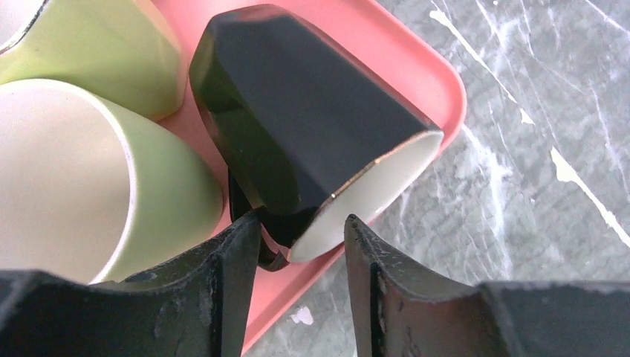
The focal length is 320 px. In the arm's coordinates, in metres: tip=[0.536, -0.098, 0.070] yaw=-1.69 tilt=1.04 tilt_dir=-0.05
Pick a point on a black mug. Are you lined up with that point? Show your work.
Black mug: at (327, 143)
Spot straight below the gripper: (301, 218)
Offset right in the image ≈ 0.014 m
Offset up in the image ≈ 0.027 m
Image right, in the arm's axes = (cos(yaw), sin(yaw)) = (cos(-1.69), sin(-1.69)) = (-0.119, -0.993)
Image up, in the arm's axes = (-sin(yaw), cos(yaw)) = (0.993, -0.119)
Move = offset right · image right + offset up · image up = 0.014 · (-0.119, -0.993) + 0.027 · (0.993, -0.119) = (0.025, -0.017) m
Target = tip + move = (0.536, -0.098) + (0.025, -0.017) = (0.561, -0.115) m
Length of the move = √(0.025² + (-0.017)²) = 0.030 m
Lined up (within 0.02 m)? 0.030 ≥ 0.02, so no
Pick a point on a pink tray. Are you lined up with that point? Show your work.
Pink tray: at (357, 22)
Spot straight below the gripper: (301, 218)
Offset right in the image ≈ 0.027 m
Offset up in the image ≈ 0.125 m
Image right, in the arm's axes = (cos(yaw), sin(yaw)) = (cos(-1.69), sin(-1.69)) = (-0.119, -0.993)
Image up, in the arm's axes = (-sin(yaw), cos(yaw)) = (0.993, -0.119)
Move = offset right · image right + offset up · image up = 0.027 · (-0.119, -0.993) + 0.125 · (0.993, -0.119) = (0.121, -0.042) m
Target = tip + move = (0.536, -0.098) + (0.121, -0.042) = (0.657, -0.140) m
Length of the move = √(0.121² + (-0.042)²) = 0.128 m
Lined up (within 0.02 m)? 0.128 ≥ 0.02, so no
